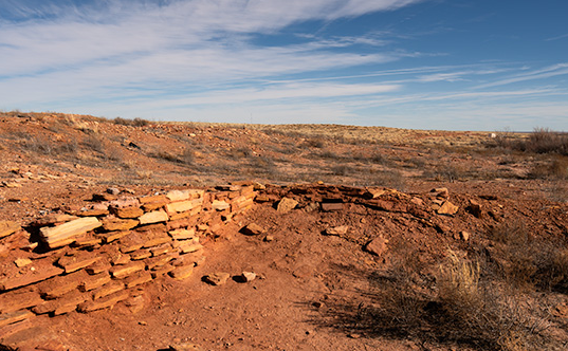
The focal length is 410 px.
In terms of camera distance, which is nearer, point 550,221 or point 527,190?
point 550,221

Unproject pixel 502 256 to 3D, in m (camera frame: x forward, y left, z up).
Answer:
(6.63, -3.62, -1.34)

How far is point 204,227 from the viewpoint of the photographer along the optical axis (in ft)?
22.2

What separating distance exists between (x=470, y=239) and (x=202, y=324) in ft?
16.2

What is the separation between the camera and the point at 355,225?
752cm

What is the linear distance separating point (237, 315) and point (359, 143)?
2506cm

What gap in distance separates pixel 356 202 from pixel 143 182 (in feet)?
15.4

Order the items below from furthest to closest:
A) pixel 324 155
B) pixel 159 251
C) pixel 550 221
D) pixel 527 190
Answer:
pixel 324 155 → pixel 527 190 → pixel 550 221 → pixel 159 251

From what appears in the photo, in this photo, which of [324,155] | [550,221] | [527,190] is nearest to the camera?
[550,221]

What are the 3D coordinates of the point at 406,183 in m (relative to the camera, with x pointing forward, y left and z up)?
(14.07, -4.28, -0.29)

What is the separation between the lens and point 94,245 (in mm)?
5213

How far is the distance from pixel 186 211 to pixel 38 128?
1170 cm

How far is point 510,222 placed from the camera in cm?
752

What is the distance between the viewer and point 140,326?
480cm

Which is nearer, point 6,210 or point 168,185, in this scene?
point 6,210

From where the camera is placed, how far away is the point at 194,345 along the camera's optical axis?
14.4ft

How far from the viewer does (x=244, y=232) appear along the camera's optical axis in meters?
7.42

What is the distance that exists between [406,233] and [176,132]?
1672cm

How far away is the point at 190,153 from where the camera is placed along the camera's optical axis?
54.6 ft

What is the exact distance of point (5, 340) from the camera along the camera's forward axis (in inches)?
132

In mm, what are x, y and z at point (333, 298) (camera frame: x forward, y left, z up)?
(5637, -696, -1723)

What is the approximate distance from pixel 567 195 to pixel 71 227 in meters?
12.4

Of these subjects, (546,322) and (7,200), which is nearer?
(546,322)
